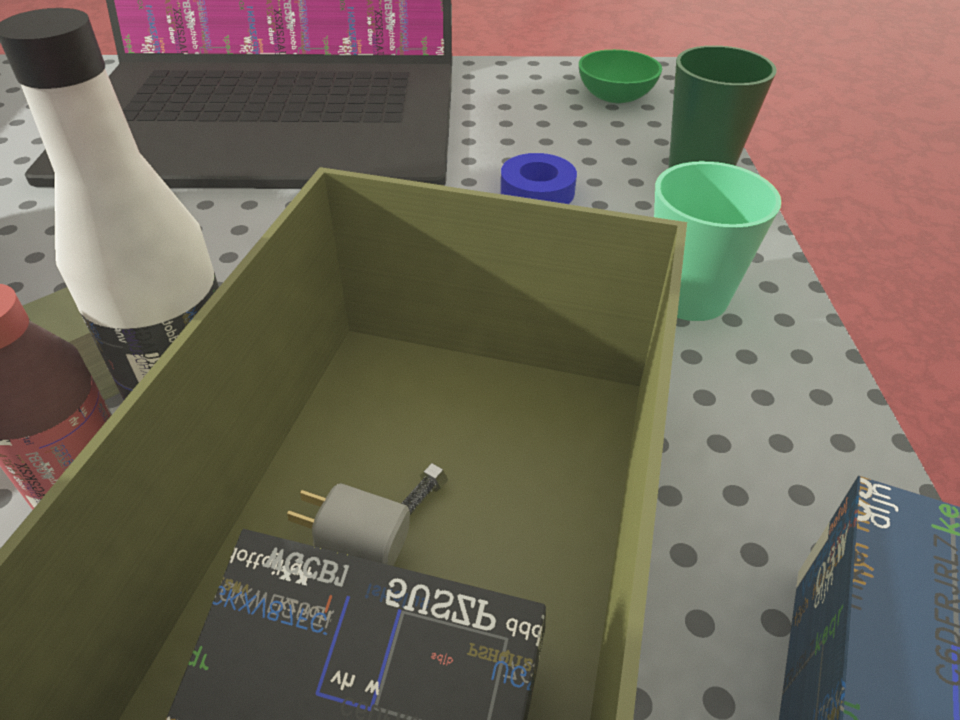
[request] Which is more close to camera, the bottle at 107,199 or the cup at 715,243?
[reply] The bottle.
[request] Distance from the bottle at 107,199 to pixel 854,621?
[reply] 31.9cm.
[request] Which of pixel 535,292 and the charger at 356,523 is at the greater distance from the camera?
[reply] Pixel 535,292.
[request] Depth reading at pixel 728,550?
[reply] 36.7cm.
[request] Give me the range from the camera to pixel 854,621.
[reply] 25.6cm.
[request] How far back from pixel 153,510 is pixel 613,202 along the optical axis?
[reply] 29.9cm.
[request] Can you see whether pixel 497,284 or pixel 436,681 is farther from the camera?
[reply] Pixel 497,284.
